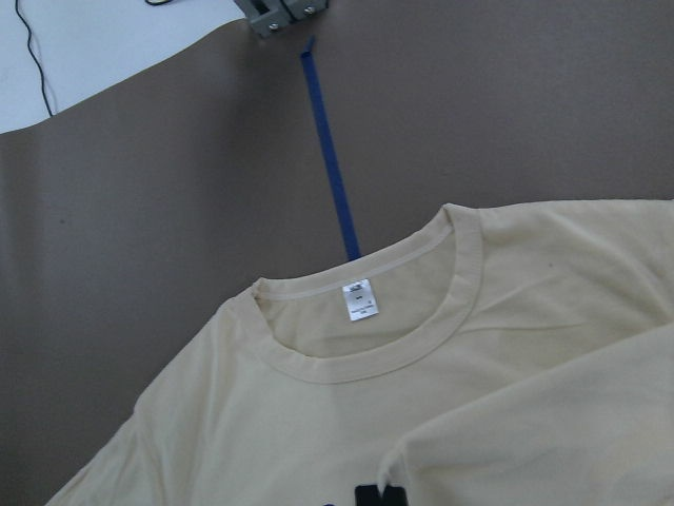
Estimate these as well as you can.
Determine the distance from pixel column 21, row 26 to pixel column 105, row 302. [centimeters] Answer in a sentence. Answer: Measured point to point, pixel column 21, row 26 and pixel column 105, row 302 are 53.7 centimeters apart.
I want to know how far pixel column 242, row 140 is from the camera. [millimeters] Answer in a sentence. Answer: The distance from the camera to pixel column 242, row 140 is 412 millimeters.
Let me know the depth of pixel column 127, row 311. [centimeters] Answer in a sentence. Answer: From the viewpoint of this photo, pixel column 127, row 311 is 42.5 centimeters away.
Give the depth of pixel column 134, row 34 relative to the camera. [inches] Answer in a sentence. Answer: Seen from the camera, pixel column 134, row 34 lies at a depth of 24.7 inches.
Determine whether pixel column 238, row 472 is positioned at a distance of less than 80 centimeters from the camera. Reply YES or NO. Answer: YES
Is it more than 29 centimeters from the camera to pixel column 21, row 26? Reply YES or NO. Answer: YES
